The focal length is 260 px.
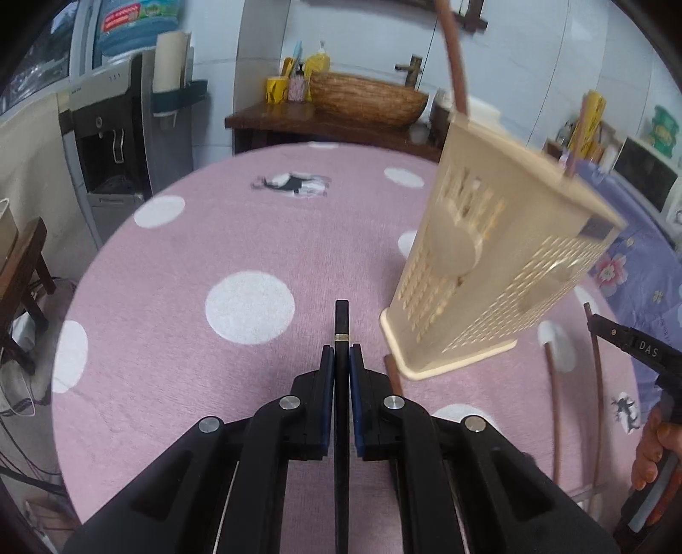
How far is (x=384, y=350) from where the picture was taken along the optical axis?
18.7cm

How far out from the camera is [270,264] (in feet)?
0.74

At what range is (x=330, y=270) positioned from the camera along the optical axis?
9.14 inches

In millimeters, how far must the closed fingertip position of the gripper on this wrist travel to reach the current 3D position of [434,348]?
58

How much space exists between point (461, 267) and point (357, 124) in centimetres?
68.8

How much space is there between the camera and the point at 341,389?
10.8 centimetres

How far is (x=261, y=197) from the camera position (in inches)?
11.67

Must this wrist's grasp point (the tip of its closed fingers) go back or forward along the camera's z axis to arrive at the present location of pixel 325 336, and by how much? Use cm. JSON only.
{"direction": "forward", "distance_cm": 5.7}

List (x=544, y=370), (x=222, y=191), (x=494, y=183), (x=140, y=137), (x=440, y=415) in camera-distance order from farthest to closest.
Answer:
1. (x=140, y=137)
2. (x=222, y=191)
3. (x=544, y=370)
4. (x=440, y=415)
5. (x=494, y=183)

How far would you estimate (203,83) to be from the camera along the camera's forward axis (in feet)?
1.62

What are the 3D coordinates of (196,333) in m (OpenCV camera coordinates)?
(-0.106, 0.035, 0.167)

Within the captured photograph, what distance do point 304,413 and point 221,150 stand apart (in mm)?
910

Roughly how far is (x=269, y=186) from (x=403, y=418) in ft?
1.06

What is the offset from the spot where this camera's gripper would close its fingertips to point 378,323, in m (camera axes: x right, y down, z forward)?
(0.029, -0.006, 0.072)

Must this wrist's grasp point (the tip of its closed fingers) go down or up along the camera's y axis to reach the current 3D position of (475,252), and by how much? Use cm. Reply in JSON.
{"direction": "up", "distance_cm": 4.9}

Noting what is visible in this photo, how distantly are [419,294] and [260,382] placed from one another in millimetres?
114

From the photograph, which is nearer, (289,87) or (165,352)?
(165,352)

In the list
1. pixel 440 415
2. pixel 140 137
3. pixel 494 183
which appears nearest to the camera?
pixel 494 183

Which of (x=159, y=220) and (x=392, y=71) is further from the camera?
(x=392, y=71)

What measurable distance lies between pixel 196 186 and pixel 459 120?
0.33 m

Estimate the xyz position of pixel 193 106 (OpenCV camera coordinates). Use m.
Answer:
(-0.484, -0.586, 0.599)

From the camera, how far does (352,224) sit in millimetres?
286

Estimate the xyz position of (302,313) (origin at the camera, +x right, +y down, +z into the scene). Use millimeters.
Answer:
(-29, 21, 196)

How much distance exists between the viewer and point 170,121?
1.569 feet

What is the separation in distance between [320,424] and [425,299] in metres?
0.10

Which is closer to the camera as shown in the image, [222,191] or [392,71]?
[222,191]

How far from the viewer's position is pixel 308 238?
0.841 feet
